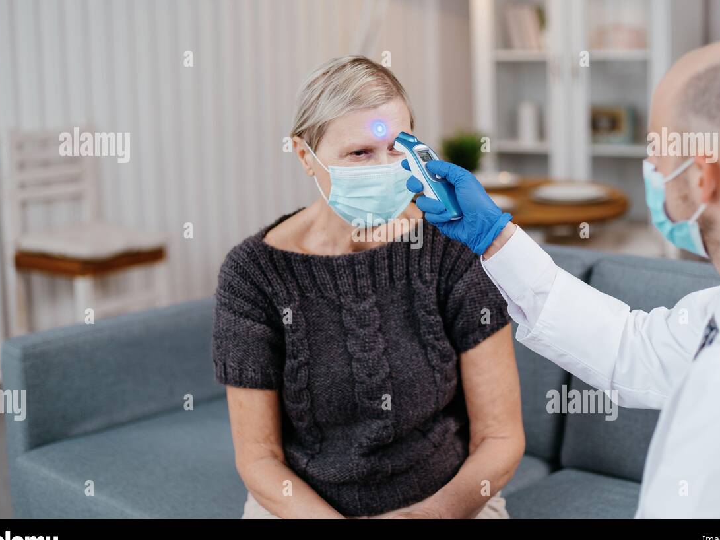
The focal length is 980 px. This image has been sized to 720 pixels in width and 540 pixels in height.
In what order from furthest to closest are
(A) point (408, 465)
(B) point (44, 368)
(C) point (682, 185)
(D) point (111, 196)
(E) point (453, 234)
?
(D) point (111, 196), (B) point (44, 368), (A) point (408, 465), (E) point (453, 234), (C) point (682, 185)

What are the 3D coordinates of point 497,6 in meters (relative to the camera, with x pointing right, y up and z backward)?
(0.68, 1.31, -4.83)

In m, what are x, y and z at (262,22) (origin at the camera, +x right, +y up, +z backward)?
(-0.46, 1.17, -4.65)

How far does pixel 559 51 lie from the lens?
4.60 metres

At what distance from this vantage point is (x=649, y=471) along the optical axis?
893mm

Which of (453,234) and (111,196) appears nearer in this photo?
(453,234)

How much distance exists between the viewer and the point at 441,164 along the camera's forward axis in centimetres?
136

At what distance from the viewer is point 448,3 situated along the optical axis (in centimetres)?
546

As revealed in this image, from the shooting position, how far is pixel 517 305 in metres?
1.23

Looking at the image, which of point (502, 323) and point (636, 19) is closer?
point (502, 323)

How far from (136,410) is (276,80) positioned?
2740mm

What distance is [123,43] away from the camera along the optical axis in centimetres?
413

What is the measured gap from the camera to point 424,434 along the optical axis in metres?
1.59

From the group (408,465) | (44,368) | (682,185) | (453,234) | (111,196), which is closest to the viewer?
(682,185)

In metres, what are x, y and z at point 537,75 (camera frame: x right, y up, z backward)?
(0.87, 0.95, -4.77)

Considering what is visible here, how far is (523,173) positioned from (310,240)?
3522 millimetres

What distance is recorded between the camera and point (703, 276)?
1815mm

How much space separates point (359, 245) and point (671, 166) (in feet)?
2.50

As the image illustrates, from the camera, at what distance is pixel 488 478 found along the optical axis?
1.57m

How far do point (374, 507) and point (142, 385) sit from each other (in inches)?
35.1

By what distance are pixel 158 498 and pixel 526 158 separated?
3460 mm

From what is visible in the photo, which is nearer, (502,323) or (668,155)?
(668,155)

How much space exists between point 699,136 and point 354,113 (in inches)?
28.2
